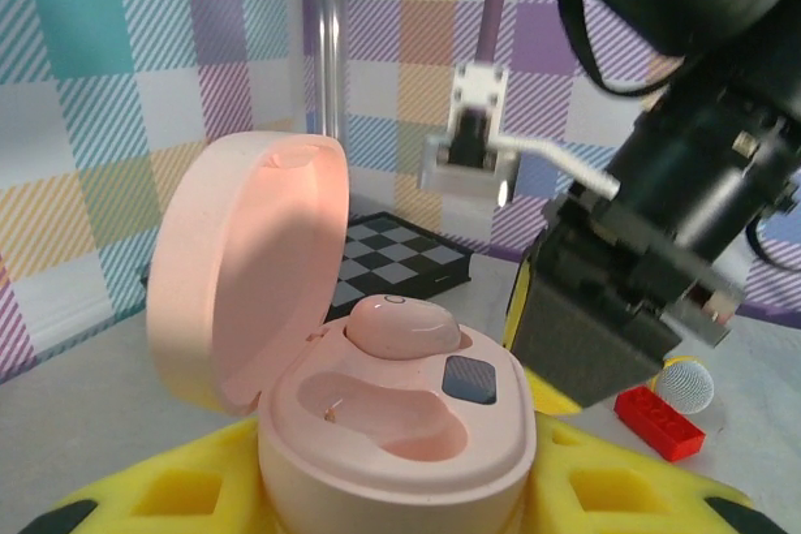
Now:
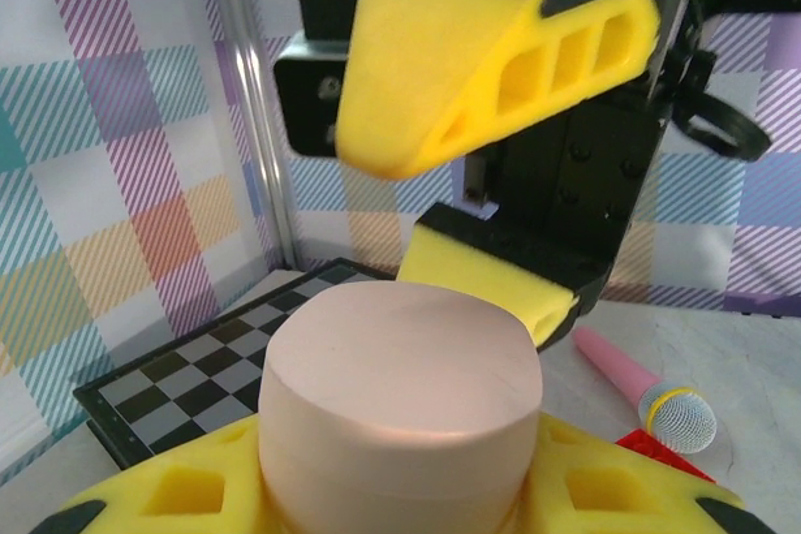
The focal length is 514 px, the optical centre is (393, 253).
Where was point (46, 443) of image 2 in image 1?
[107, 322]
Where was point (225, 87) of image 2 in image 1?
[305, 38]
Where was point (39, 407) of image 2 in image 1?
[108, 289]
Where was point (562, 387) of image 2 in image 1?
hidden
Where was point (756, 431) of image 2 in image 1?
[747, 408]
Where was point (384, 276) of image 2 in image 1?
[426, 234]
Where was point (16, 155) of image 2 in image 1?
[127, 62]
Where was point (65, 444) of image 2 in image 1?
[127, 325]
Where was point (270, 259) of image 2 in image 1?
hidden
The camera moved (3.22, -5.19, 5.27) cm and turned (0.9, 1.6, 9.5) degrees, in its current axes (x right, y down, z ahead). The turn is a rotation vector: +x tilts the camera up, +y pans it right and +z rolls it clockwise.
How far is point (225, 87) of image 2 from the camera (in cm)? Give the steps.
Same point in image 1: (305, 38)
Lens distortion: small
Corrected for the turn = (305, 38) rotated by (-0.9, -1.6, -9.5) degrees = (257, 65)
Disparity in x = 257 - 225 = 32 px
Pixels from centre = 257 - 393 = -136 px
Depth = (focal length * move right - pixels from centre * move ahead) / disparity = (514 * 3.22 - (-136) * 5.27) / 32 = (1655.08 - (-716.72)) / 32 = 2371.8 / 32 = 74.1 cm
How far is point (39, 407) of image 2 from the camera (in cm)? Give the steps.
Same point in image 1: (108, 289)
Lens distortion: small
Corrected for the turn = (108, 289) rotated by (-0.9, -1.6, -9.5) degrees = (99, 346)
Disparity in y = 346 - 407 = -61 px
Pixels from centre = 346 - 253 = 93 px
Depth = (focal length * move down - pixels from centre * move ahead) / disparity = (514 * (-5.19) - 93 * 5.27) / (-61) = (-2667.66 - 490.11) / (-61) = -3157.77 / (-61) = 51.8 cm
